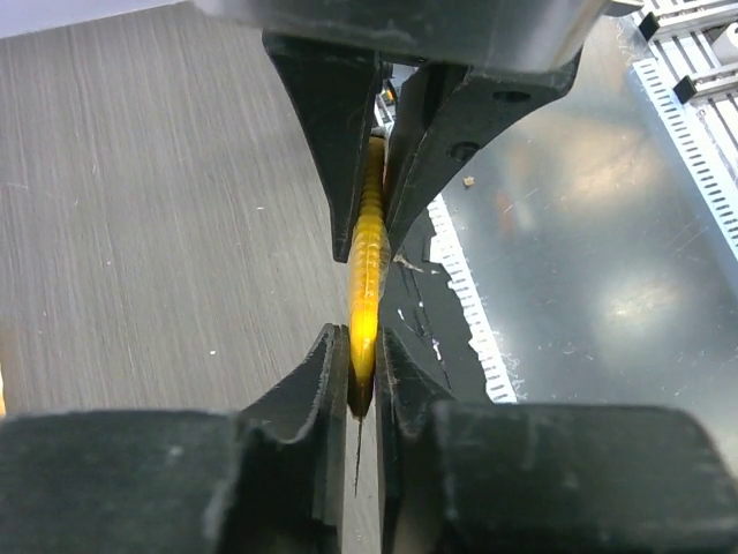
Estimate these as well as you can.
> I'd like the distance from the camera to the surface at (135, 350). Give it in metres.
0.522 metres
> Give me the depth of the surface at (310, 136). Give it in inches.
5.0 inches
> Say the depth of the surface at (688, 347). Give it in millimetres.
538 millimetres
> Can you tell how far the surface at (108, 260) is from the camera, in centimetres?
55.1 centimetres
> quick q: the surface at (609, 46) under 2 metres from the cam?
yes
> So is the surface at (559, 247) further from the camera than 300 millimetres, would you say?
yes
